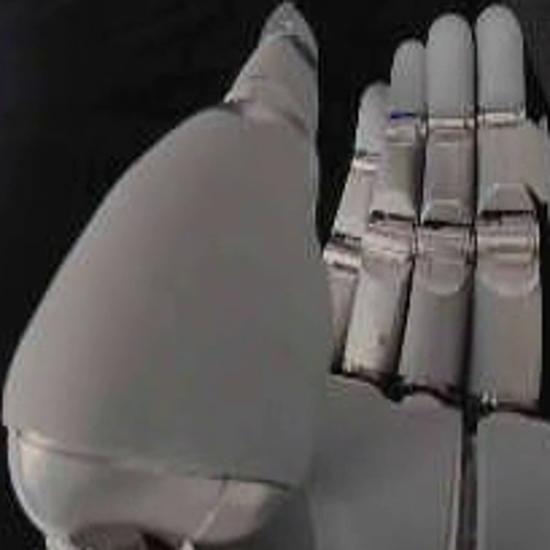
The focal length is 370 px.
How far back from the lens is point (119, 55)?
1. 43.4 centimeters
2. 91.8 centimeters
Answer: 2
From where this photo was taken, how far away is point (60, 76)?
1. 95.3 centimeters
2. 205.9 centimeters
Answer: 1
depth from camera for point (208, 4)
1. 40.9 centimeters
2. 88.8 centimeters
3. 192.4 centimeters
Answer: 2
